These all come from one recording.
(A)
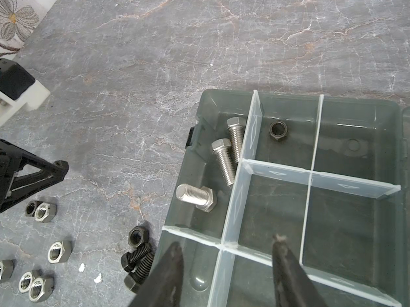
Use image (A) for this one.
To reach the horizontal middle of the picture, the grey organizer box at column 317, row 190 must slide left.
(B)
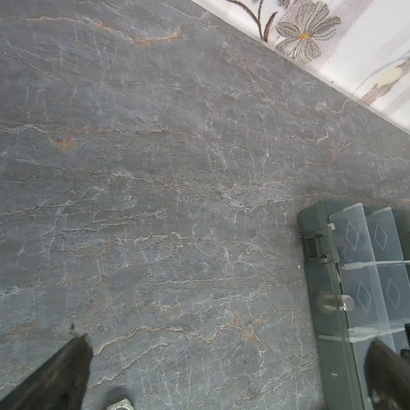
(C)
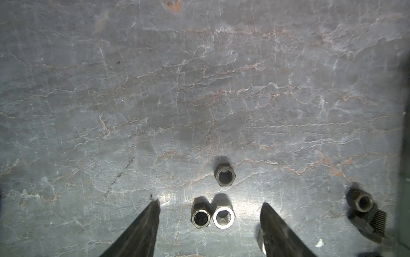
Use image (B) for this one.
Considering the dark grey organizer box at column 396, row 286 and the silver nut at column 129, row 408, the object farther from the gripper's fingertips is the dark grey organizer box.
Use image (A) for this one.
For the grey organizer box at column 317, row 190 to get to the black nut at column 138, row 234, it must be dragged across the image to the left.
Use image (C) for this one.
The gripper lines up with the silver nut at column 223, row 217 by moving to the right.
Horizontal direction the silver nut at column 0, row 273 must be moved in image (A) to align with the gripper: right.
